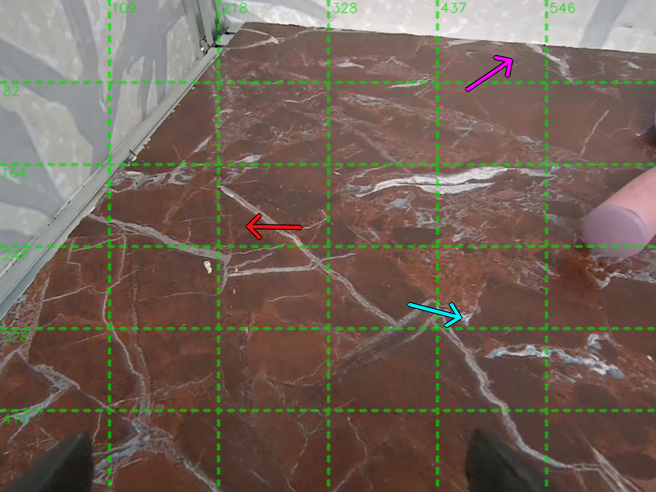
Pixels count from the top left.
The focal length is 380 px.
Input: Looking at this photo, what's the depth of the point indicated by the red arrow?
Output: 231 mm
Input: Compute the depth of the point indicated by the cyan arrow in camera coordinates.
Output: 199 mm
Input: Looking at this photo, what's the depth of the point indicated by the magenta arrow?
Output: 347 mm
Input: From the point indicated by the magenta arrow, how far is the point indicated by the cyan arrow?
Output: 252 mm
